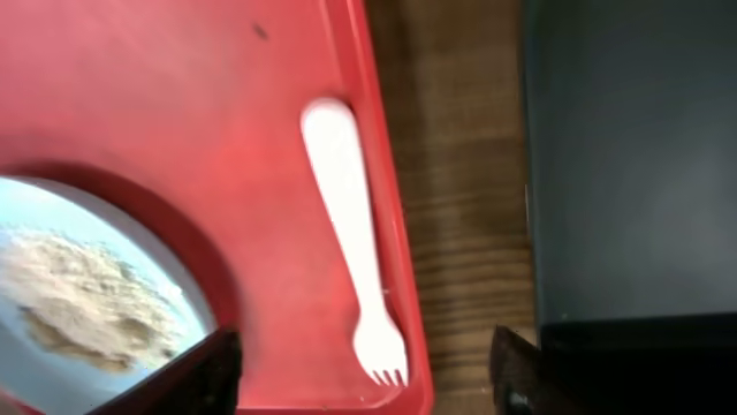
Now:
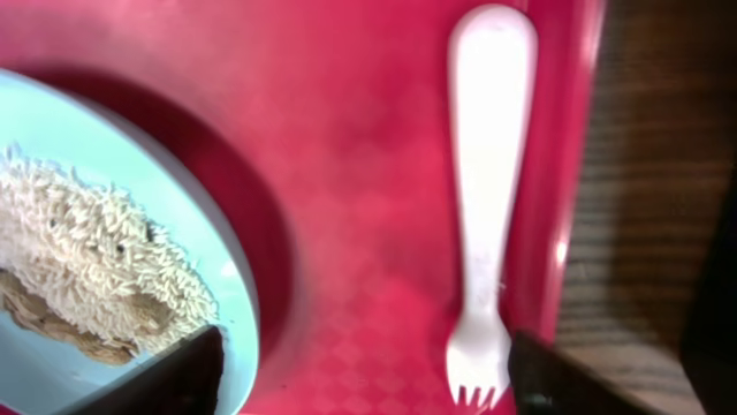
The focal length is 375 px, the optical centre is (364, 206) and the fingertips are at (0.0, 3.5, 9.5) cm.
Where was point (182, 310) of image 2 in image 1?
[159, 328]
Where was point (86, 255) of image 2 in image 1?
[81, 293]
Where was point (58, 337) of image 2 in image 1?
[73, 356]
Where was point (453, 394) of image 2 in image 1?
[369, 377]
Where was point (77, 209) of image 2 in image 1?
[69, 260]
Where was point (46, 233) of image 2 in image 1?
[50, 279]
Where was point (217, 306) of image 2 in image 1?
[184, 323]
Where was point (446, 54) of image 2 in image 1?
[301, 136]
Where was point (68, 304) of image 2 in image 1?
[76, 331]
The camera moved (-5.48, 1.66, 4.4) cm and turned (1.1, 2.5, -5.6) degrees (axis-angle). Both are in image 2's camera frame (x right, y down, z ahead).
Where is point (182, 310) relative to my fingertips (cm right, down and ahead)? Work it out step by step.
Same point in image 1: (159, 328)
Lens distortion: small
Without the rotation = (159, 328) rotated by (-1.1, -2.5, 5.6) degrees = (124, 317)
Parallax in x = 124 - 182 = -58 px
Pixels from centre = 124 - 364 = -240 px
Depth = (focal length * move right - pixels from centre * move ahead) / parallax = (375 * (-5.48) - (-240) * 4.4) / (-58) = (-2055 - (-1056)) / (-58) = -999 / (-58) = 17.2 cm
Right of the camera = (x - centre x) * depth / focal length = (182 - 364) * 17.2 / 375 = -8.3 cm
Down from the camera = (y - centre y) * depth / focal length = (310 - 206) * 17.2 / 375 = 4.8 cm
Offset = (right, down, depth) - fingertips = (-8.3, 4.8, 17.2) - (0.0, 3.5, 9.5) = (-8.3, 1.3, 7.7) cm
Between the fingers? no
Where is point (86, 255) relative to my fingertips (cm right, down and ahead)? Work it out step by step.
Same point in image 1: (81, 293)
Lens distortion: small
Without the rotation = (81, 293) rotated by (-1.1, -2.5, 5.6) degrees = (45, 274)
Parallax in x = 45 - 86 = -41 px
Pixels from centre = 45 - 364 = -319 px
Depth = (focal length * move right - pixels from centre * move ahead) / parallax = (375 * (-5.48) - (-319) * 4.4) / (-41) = (-2055 - (-1403.6)) / (-41) = -651.4 / (-41) = 15.9 cm
Right of the camera: about -11.9 cm
Down from the camera: about 2.1 cm
Offset = (right, down, depth) - fingertips = (-11.9, 2.1, 15.9) - (0.0, 3.5, 9.5) = (-11.9, -1.4, 6.4) cm
Between the fingers? no
